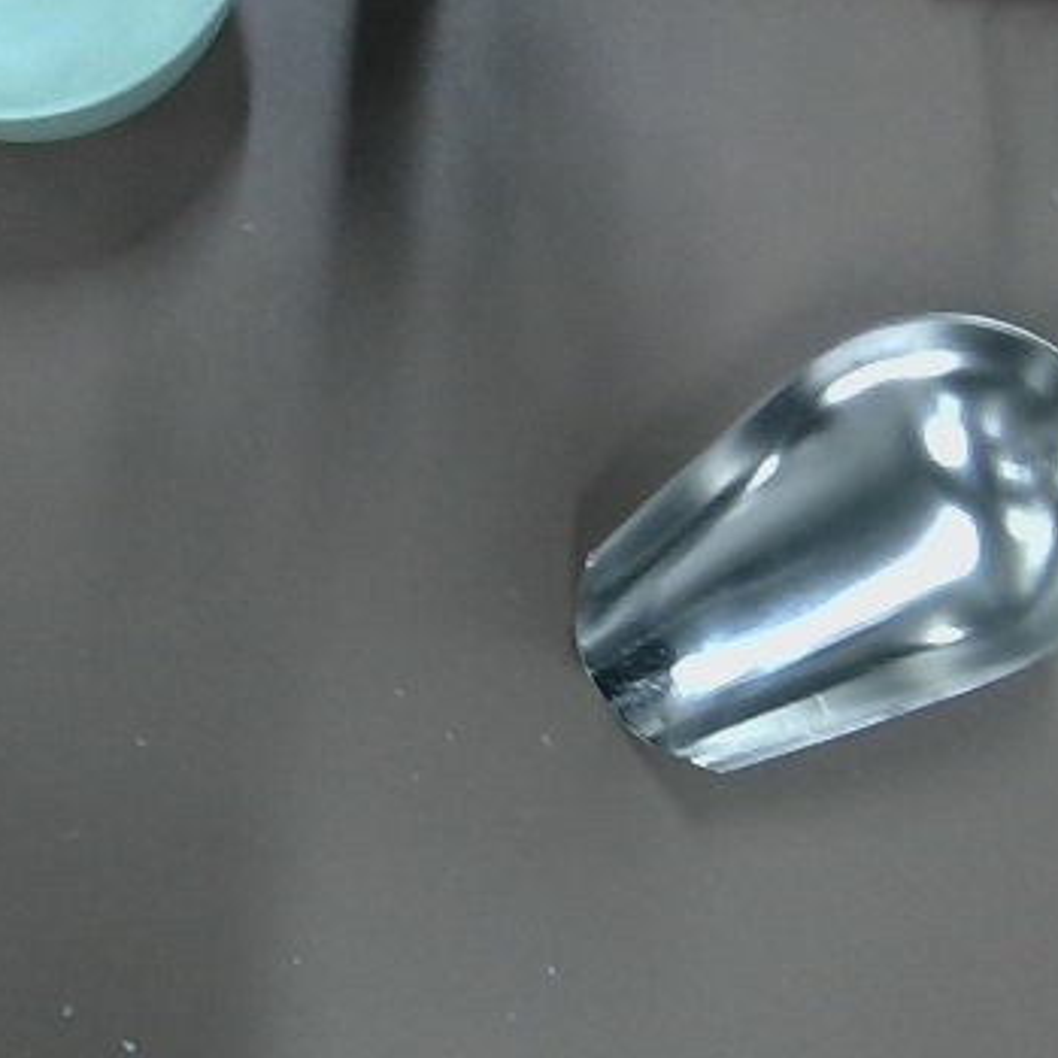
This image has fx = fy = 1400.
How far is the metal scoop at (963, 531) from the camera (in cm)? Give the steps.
True span ~ 9.7 cm
Opposite edges: (890, 326), (1013, 672)
Apparent span = sqrt((1013 - 890)**2 + (672 - 326)**2) = 367 px
Distance from the camera = focal length * true span / apparent span = 1400 * 9.7 / 367 = 37.0 cm
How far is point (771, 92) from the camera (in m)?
0.426
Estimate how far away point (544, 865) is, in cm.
39.3
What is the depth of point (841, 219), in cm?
42.0
